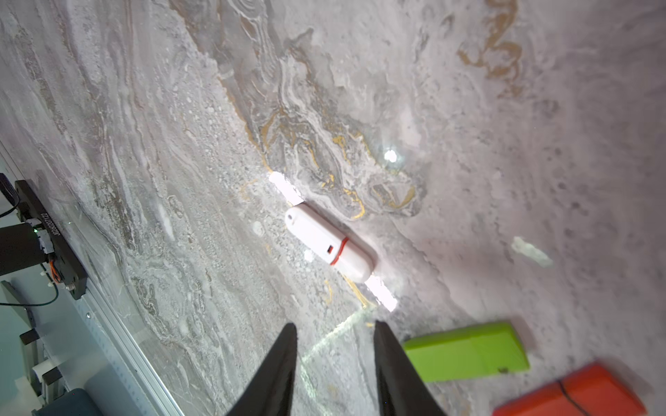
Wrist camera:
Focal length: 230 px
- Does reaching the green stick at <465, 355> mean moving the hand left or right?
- Right
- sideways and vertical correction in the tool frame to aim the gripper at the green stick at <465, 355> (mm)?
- Right by 62 mm / down by 21 mm
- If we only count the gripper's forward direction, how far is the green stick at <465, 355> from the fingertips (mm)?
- About 7 mm
